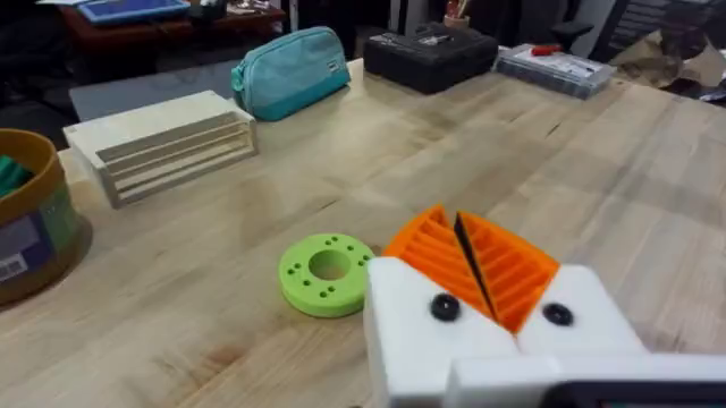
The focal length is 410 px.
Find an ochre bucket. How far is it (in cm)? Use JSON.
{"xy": [39, 217], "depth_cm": 32.0}
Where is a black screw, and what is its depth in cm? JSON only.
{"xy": [442, 311], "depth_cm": 12.0}
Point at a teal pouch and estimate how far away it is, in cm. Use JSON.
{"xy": [290, 71], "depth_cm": 62.8}
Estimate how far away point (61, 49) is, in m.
2.008
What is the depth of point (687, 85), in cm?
126.3
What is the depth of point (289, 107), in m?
0.634
